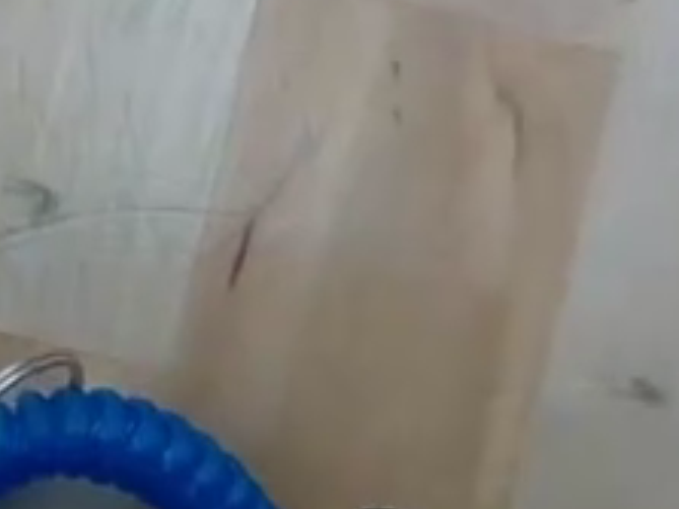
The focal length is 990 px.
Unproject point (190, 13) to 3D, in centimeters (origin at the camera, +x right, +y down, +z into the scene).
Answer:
(-1.8, -2.8, 11.8)

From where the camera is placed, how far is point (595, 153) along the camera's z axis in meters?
0.129

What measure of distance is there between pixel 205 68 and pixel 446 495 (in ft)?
0.191

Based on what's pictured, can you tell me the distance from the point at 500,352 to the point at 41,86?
6.3cm

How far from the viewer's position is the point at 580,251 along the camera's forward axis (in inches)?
5.02

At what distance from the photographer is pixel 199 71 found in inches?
4.65

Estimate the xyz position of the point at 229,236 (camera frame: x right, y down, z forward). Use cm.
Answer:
(-1.3, -0.2, 11.8)

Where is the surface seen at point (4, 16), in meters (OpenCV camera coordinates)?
(-0.039, -0.028, 0.113)

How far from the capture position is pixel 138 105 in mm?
116

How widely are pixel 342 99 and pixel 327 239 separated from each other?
16mm

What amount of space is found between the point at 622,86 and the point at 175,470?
0.230ft

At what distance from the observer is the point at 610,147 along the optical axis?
12.9 cm

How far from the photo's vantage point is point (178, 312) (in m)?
0.116

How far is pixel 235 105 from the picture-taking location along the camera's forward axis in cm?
11.9

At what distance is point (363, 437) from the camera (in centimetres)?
12.0

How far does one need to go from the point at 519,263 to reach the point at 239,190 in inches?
1.35

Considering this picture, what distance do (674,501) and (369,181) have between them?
5.3 centimetres

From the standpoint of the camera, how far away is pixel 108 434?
0.328 feet
